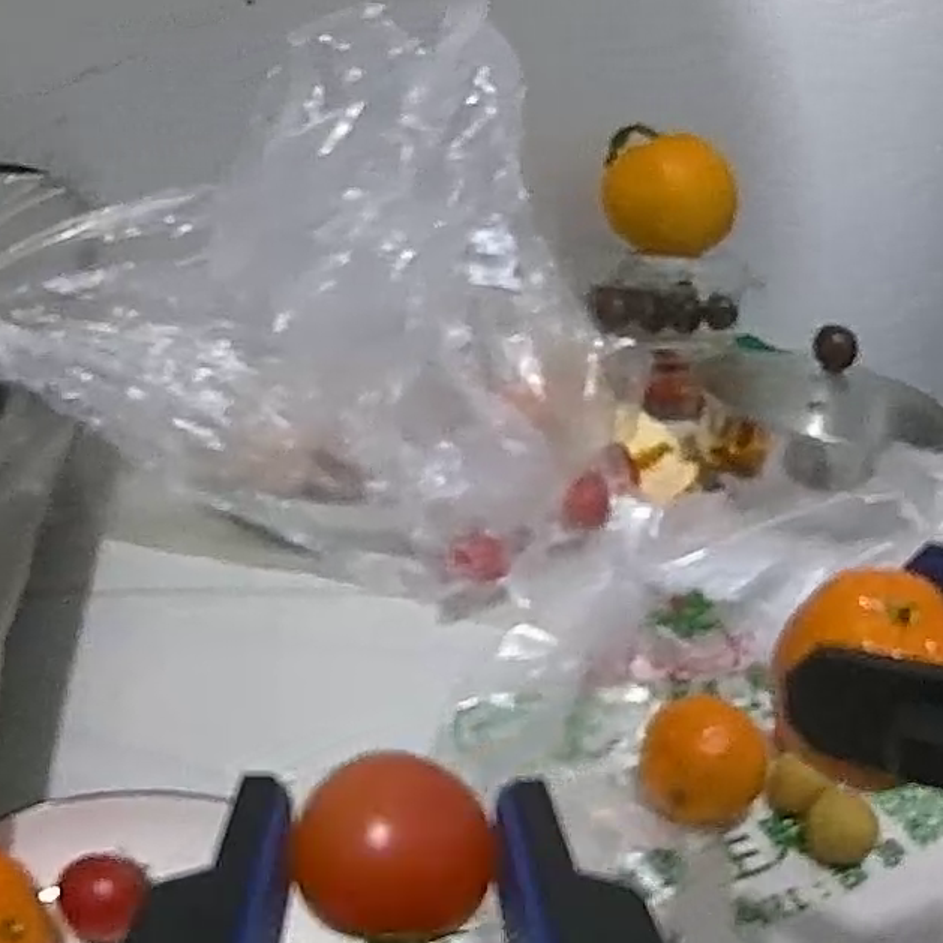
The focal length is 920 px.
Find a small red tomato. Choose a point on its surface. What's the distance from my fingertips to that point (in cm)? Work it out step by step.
Where the fingertips would meet: pixel (383, 817), depth ≈ 13.1 cm
Small red tomato: pixel (395, 852), depth ≈ 11.1 cm
Forward = object depth − fingertip depth = 11.1 − 13.1 = -2.0 cm
Right of the fingertips ≈ 0.1 cm
Down from the fingertips ≈ -0.1 cm
Distance = √(forward² + right² + down²) = √((-2.0)² + 0.1² + (-0.1)²) = 2.0 cm
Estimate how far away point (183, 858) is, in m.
0.260
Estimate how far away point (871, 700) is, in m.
0.126
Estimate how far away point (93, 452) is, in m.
0.582
